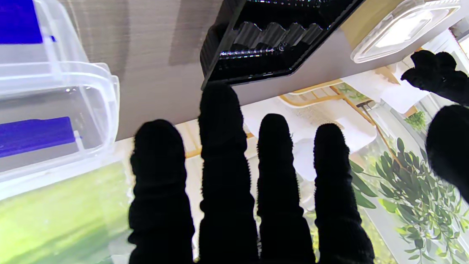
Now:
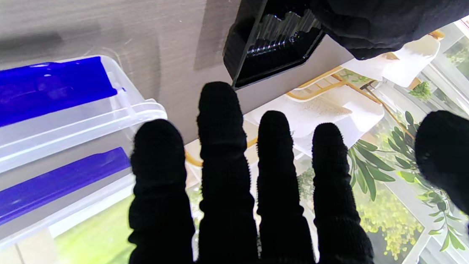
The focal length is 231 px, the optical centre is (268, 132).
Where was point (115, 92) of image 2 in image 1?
[41, 39]
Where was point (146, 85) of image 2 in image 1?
[108, 48]
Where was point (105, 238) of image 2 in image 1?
[41, 219]
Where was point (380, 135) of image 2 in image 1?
[368, 157]
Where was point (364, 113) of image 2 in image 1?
[356, 132]
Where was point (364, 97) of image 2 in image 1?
[359, 116]
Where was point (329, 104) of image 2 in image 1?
[322, 115]
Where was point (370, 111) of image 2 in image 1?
[363, 131]
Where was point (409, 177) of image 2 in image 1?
[391, 207]
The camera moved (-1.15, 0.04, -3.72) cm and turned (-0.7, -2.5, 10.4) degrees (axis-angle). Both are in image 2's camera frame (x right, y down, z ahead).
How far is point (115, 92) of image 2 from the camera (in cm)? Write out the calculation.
Same point in image 1: (41, 39)
Lens distortion: too large to triangulate
Depth by eye ≈ 15.1 cm
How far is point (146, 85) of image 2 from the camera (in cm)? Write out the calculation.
Same point in image 1: (108, 48)
Lens distortion: small
With the camera's turn undone = (108, 48) rotated by (0.7, 2.5, -10.4) degrees = (110, 76)
Parallax in x = 110 − 146 = -36 px
Pixels from centre = 110 − 268 = -158 px
Depth = (focal length × move right − pixels from centre × move ahead) / parallax = (231 × (-1.15) − (-158) × (-3.72)) / (-36) = (-265.65 − 587.76) / (-36) = -853.41 / (-36) = 23.7 cm
